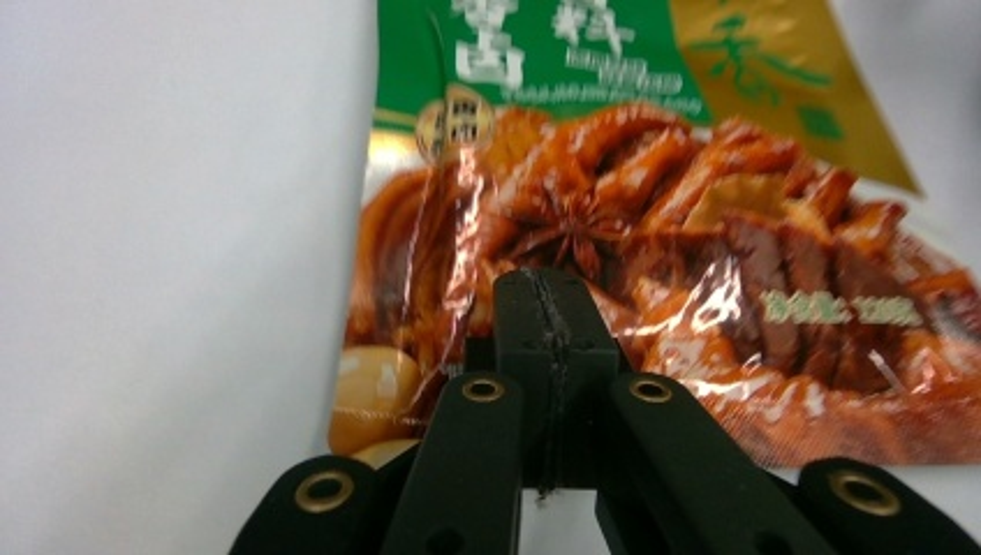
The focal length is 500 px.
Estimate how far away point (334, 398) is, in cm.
11.6
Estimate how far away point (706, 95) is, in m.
0.155
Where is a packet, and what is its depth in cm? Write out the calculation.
Location: (625, 142)
Edge pixels: (359, 232), (917, 232)
Size in the image = 917 − 359 = 558 px
Actual size ≈ 15.1 cm
Depth = focal length × actual size / size in the image = 500 × 15.1 / 558 = 13.5 cm
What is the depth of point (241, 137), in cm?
15.4
